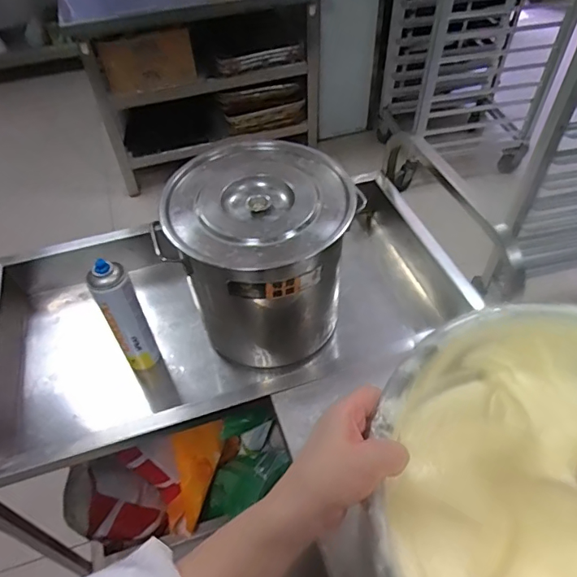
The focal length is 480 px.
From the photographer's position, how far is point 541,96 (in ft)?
7.07

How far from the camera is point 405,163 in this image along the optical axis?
2.35m

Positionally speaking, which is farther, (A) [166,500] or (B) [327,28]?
(B) [327,28]

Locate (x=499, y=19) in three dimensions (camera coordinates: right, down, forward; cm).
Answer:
(105.2, -134.4, 238.2)

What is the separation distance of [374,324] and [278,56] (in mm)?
1690

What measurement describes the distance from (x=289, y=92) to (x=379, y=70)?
538 millimetres

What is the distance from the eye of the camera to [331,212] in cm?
77.3

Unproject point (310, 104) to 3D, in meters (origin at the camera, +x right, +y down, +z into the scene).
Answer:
(0.111, -0.949, 2.462)

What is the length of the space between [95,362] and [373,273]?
2.174 ft

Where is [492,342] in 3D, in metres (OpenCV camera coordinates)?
(0.209, 0.055, 0.488)

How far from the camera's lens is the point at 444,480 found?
50.8cm

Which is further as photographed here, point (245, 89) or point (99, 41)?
point (245, 89)

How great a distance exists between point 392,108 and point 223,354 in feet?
6.88

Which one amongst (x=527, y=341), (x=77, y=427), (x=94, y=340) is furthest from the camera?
(x=94, y=340)

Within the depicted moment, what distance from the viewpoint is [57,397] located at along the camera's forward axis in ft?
2.88

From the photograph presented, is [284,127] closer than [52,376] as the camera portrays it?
No

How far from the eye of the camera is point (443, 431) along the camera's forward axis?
524mm

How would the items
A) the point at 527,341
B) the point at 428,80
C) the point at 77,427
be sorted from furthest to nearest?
the point at 428,80, the point at 77,427, the point at 527,341

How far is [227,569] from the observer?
32.4 centimetres

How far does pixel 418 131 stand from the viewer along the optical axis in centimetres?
206.7

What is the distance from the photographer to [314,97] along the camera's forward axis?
247.5 centimetres

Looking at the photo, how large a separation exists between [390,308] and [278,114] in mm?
1641

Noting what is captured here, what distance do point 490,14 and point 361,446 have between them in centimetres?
266.0
